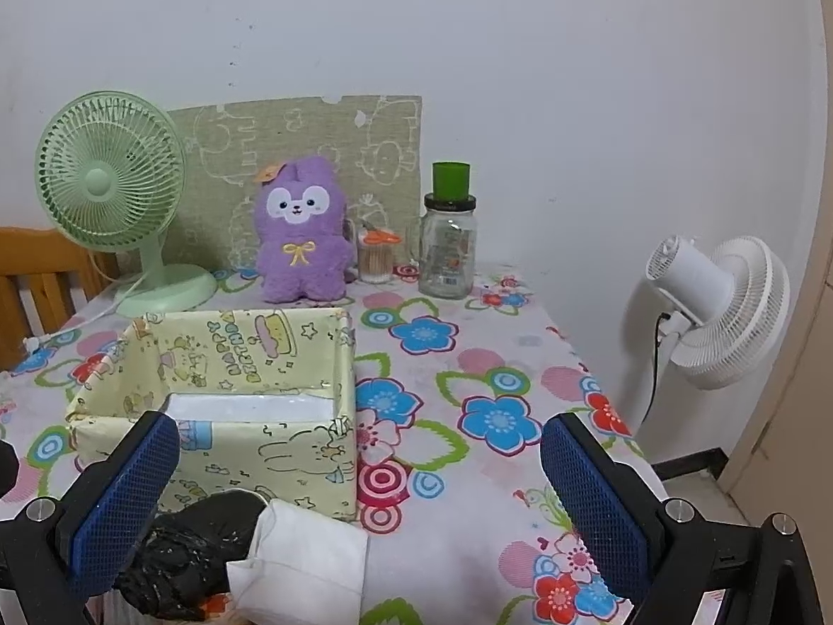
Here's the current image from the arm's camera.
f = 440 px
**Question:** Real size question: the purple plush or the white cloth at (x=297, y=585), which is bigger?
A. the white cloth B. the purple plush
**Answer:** B. the purple plush

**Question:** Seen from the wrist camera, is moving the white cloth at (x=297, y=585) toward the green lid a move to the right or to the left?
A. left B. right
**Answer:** B. right

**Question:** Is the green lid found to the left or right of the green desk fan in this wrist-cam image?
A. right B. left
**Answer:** A. right

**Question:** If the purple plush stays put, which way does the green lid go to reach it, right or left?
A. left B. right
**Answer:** A. left

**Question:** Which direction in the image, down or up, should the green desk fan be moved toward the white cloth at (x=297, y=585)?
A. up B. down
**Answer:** B. down

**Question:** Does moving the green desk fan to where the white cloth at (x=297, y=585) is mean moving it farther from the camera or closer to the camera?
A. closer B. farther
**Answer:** A. closer

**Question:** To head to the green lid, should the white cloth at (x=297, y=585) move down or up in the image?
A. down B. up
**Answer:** B. up

